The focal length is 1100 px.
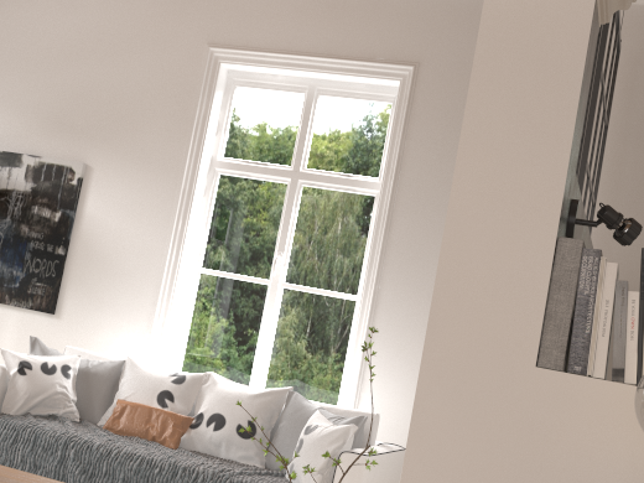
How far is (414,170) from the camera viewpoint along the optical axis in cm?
588

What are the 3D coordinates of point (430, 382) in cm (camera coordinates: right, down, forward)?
(22, 29, 236)

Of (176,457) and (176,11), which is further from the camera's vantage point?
(176,11)

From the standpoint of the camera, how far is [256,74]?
21.0ft

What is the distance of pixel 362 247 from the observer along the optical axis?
6.11 m

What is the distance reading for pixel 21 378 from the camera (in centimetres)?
519

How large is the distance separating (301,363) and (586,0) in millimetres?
3959

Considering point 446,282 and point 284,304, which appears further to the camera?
point 284,304

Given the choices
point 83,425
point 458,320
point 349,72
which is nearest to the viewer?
point 458,320

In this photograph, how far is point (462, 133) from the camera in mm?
2413

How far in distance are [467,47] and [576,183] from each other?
3379 mm

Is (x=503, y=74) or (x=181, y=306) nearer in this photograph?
(x=503, y=74)

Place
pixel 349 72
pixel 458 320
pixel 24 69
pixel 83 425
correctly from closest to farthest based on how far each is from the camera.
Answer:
pixel 458 320
pixel 83 425
pixel 349 72
pixel 24 69

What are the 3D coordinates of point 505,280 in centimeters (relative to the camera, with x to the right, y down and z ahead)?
(38, 8, 235)

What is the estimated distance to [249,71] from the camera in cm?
636

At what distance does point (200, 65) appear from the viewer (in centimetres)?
628

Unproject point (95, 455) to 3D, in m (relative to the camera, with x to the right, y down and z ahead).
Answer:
(-1.01, 0.95, 4.86)

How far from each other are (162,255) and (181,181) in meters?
0.44

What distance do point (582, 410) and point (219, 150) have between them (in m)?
4.34

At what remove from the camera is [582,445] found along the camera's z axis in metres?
2.27

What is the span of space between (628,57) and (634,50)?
0.05 metres

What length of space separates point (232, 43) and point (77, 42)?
1005 millimetres

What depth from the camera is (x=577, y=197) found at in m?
2.75
